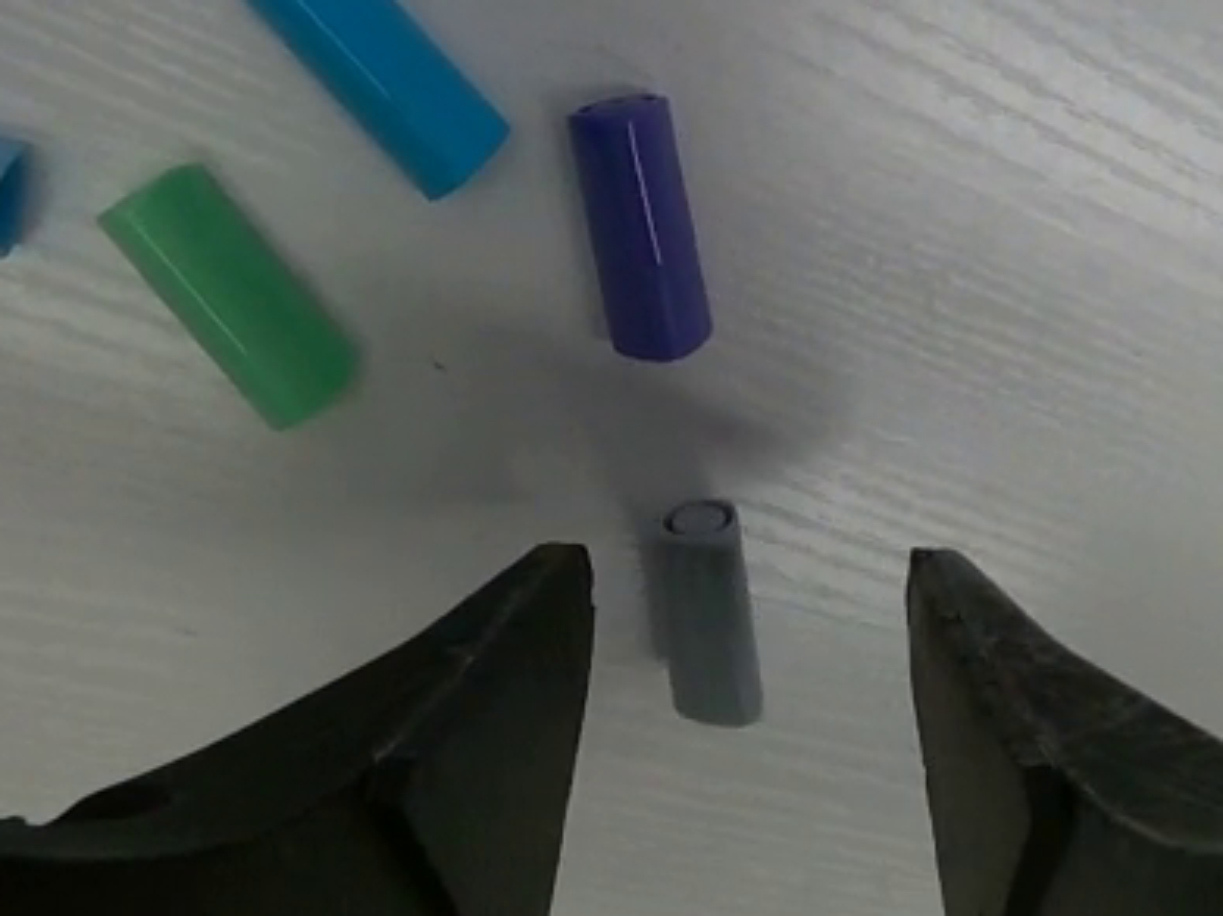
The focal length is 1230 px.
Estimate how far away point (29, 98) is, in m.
0.131
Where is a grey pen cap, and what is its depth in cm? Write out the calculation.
Location: (705, 608)
Edge pixels: (656, 621), (752, 609)
Span in pixels = sqrt((752 - 656)^2 + (621 - 609)^2) = 97 px
Actual span: about 1.3 cm
Depth = focal length * actual span / span in pixels = 1230 * 1.3 / 97 = 16.5 cm
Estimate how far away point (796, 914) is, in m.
0.195
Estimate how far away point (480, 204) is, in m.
0.145
